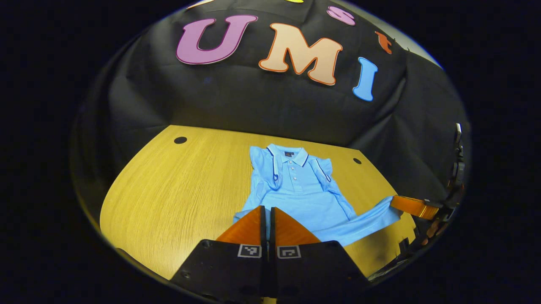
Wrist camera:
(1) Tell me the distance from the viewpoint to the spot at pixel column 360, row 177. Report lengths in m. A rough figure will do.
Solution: Its depth is about 0.46 meters.
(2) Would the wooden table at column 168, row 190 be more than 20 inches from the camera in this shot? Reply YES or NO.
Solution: NO
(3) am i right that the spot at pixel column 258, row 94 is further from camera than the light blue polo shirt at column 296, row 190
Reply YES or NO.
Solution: YES
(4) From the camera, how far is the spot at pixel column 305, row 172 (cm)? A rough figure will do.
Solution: Approximately 42 centimeters.
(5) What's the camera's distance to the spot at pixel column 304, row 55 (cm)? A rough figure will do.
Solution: 37 centimeters from the camera.
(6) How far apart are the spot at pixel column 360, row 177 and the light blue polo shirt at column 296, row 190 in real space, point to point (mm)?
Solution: It's about 322 millimeters.
